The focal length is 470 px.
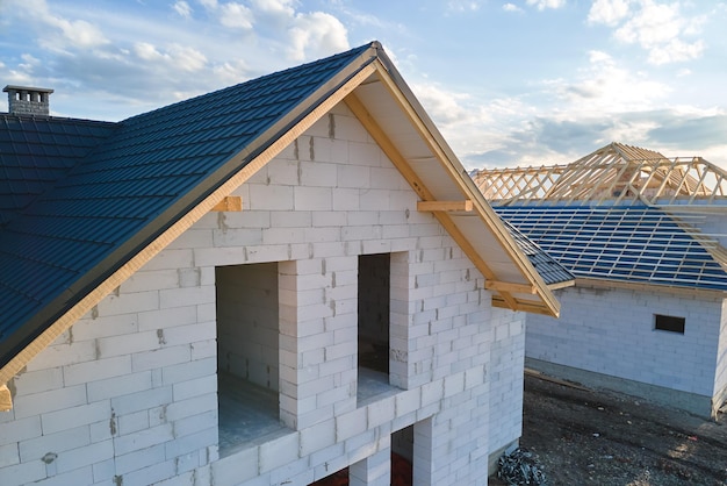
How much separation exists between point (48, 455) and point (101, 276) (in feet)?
5.93

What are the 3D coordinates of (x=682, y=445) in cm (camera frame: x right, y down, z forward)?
(773, 491, 1145)

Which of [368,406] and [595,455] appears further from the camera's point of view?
[595,455]

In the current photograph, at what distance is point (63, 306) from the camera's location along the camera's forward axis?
10.5 feet

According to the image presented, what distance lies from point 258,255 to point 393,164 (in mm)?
2338

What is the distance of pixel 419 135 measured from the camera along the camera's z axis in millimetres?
5648

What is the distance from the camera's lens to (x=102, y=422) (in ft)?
13.7

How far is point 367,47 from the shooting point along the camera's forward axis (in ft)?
16.2

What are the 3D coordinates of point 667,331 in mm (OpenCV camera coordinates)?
(8962, 2622, 13938)

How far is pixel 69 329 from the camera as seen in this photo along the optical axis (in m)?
3.97

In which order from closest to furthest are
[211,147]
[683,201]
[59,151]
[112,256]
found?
1. [112,256]
2. [211,147]
3. [59,151]
4. [683,201]

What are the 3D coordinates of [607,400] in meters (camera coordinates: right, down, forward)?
(7.36, 4.74, 14.22)

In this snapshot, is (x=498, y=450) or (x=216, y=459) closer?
(x=216, y=459)

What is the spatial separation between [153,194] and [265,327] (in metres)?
3.76

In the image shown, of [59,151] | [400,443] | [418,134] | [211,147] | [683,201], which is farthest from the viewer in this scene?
[683,201]

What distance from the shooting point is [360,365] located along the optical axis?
8.38 metres

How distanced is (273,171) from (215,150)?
37.3 inches

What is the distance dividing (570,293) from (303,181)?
13.0 metres

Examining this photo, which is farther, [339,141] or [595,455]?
[595,455]

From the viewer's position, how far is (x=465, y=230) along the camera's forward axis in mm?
7281

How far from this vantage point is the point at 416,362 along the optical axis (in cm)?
704

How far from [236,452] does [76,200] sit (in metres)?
3.26

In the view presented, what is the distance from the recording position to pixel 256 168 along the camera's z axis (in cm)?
408
